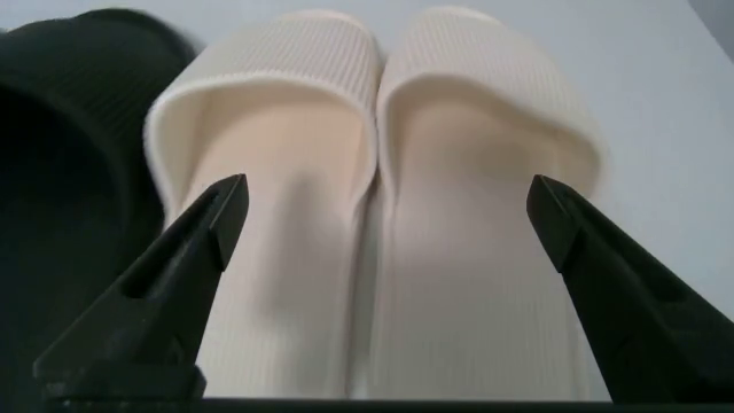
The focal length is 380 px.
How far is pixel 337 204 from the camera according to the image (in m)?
0.204

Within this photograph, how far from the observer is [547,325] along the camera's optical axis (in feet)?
0.588

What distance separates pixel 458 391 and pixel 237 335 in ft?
0.341

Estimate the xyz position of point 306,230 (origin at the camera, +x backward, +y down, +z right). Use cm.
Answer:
(-19.9, 1.4, -3.1)

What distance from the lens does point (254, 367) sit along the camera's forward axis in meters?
0.170

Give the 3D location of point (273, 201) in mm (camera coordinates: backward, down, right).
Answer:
(-202, -1, -50)

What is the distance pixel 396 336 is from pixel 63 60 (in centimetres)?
21.0

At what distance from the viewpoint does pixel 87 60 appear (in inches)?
7.49

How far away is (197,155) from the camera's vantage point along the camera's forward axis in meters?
0.211

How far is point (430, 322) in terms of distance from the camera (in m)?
0.180

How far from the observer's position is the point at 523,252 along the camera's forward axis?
0.189m

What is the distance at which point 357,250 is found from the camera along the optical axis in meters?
0.198

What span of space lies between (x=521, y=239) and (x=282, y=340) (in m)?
0.127

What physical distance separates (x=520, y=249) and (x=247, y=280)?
13.8 cm

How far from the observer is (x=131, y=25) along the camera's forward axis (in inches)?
9.82

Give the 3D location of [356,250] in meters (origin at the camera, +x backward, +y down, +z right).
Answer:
(-0.198, 0.025, -0.005)
